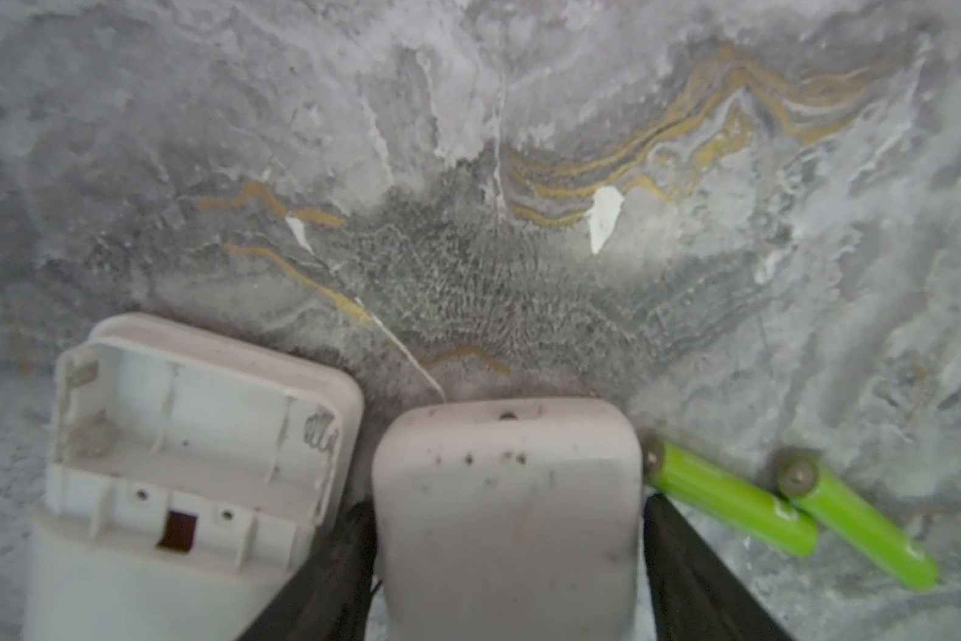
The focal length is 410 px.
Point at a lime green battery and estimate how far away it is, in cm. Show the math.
Position in the image: (815, 490)
Opposite edges: (782, 463), (932, 586)
Size in the image = √((932 - 782)² + (586 - 463)²) = 194 px
Physical size ≈ 4.4 cm
Depth = focal length × physical size / size in the image = 410 × 4.4 / 194 = 9.3 cm
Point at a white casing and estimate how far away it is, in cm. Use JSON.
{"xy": [202, 426], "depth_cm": 8.6}
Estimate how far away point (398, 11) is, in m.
0.08
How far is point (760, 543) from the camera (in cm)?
10.4
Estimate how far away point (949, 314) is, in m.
0.09
